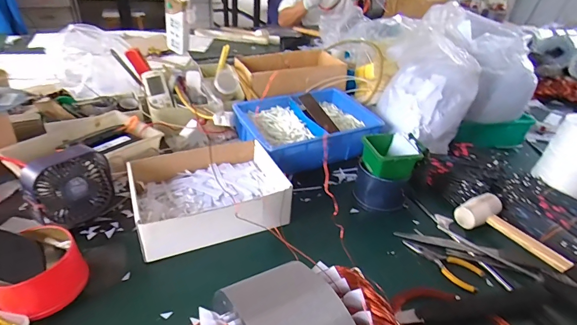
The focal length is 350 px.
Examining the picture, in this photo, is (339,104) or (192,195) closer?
(192,195)

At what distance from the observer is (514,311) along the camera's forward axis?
496 mm

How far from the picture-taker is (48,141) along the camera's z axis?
0.71m

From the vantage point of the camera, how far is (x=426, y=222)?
0.64m

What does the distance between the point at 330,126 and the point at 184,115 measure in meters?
0.34

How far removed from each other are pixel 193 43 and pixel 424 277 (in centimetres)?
151.7

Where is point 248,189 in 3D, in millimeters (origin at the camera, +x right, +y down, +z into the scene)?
(-72, 48, 622)

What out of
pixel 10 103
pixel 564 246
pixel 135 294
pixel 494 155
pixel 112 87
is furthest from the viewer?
pixel 112 87

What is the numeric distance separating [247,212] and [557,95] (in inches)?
53.65

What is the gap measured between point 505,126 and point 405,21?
0.45 metres

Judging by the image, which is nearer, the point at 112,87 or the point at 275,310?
the point at 275,310

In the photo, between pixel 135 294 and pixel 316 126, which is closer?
pixel 135 294

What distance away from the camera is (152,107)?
2.732 feet

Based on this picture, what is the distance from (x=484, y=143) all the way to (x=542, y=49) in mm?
1250

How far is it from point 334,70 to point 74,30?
0.69 meters

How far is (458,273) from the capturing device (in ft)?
1.77

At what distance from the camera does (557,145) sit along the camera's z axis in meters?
0.73

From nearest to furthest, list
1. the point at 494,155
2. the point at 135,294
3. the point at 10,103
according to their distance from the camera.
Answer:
1. the point at 135,294
2. the point at 10,103
3. the point at 494,155

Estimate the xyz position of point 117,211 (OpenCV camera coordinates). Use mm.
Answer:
(-299, 86, 612)

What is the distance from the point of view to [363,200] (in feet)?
2.15

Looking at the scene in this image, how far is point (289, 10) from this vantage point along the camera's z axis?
6.840 ft

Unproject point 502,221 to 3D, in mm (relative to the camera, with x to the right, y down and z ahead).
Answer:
(372, 103, 608)

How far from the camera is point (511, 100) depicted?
2.724ft
